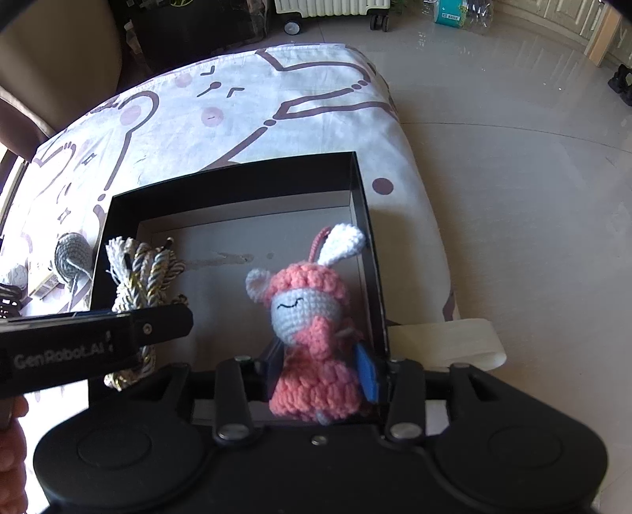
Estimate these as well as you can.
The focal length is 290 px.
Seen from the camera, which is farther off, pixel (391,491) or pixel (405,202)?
pixel (405,202)
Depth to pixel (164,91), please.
34.4 cm
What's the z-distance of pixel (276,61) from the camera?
34.0 cm
